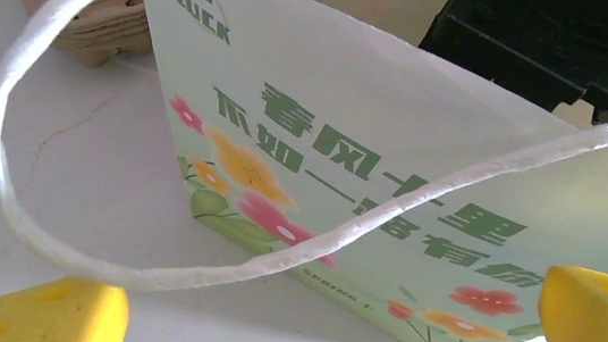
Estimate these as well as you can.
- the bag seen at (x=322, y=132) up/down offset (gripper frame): Up 6 mm
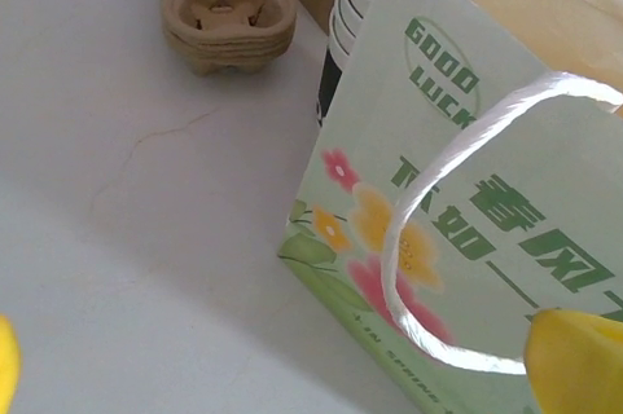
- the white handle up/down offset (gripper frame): Up 42 mm
